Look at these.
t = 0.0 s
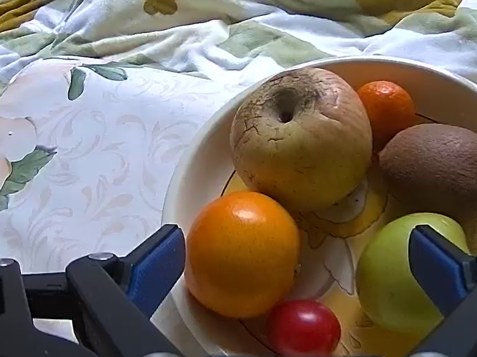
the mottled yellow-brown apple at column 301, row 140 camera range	200 millimetres
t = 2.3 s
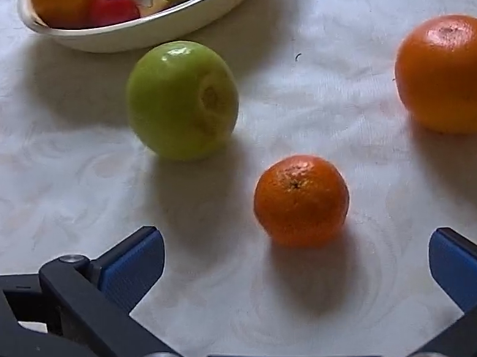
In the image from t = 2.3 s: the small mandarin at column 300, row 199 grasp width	35 millimetres
